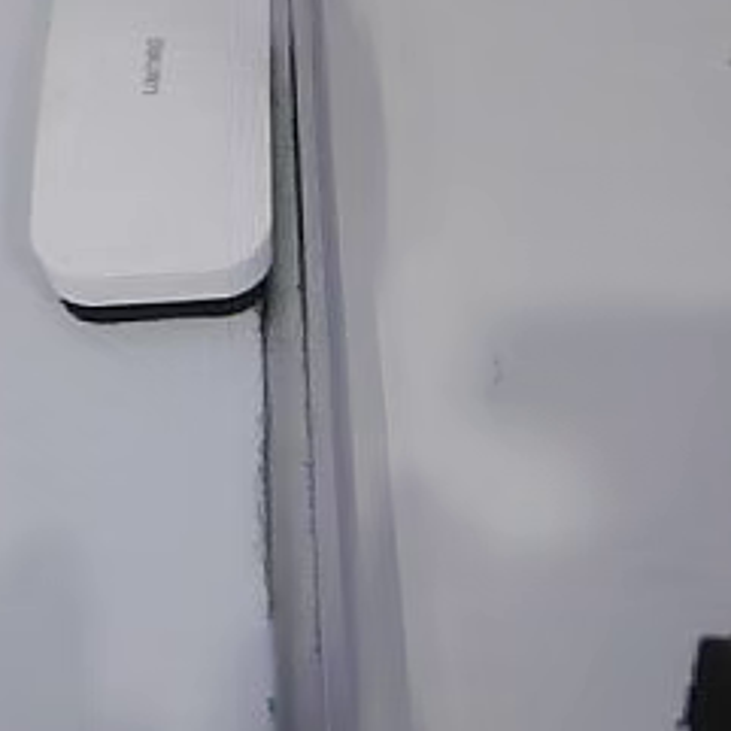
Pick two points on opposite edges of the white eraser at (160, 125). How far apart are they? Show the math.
Actual span: about 6.0 cm
Edges: (40, 125), (268, 125)
Apparent span = 268 - 40 = 228 px
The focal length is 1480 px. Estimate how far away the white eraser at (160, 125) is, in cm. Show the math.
Depth = focal length * actual span / apparent span = 1480 * 6.0 / 228 = 38.9 cm
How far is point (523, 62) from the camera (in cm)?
45.3
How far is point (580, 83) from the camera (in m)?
0.45
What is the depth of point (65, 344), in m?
0.38
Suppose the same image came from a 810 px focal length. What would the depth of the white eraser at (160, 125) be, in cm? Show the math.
Depth = focal length * actual span / apparent span = 810 * 6.0 / 228 = 21.3 cm
